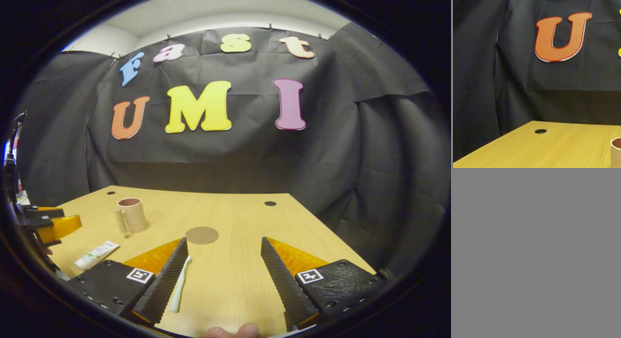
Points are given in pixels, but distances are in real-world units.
1. Compute the norm of the vector from point x=526, y=161 to point x=571, y=64. A rough figure will do. Reply in plain English.
As the crow flies, point x=526, y=161 to point x=571, y=64 is 19 in.
2. Give me the direct distance from point x=501, y=76 to point x=609, y=130. A rough figure will do. Reply in plain English.
The distance separating point x=501, y=76 and point x=609, y=130 is roughly 25 in.
3. Depth of point x=593, y=66 from the viewer? A rough figure will do. Reply in plain English.
Point x=593, y=66 appears at a camera distance of 26 in.
4. which of point x=613, y=115 and point x=501, y=76 does the camera see from farther away
Reply in plain English.
Between point x=613, y=115 and point x=501, y=76, the one lying at greater depth is point x=501, y=76.
5. Tell me the distance from the camera to point x=609, y=130. A rough figure will do. Reply in plain English.
Point x=609, y=130 is at a depth of 21 in.
6. I'm trying to figure out if point x=526, y=161 or point x=571, y=64 is closer to the camera. Which? Reply in plain English.
Checking point x=526, y=161 against point x=571, y=64, the one with less depth is point x=526, y=161.
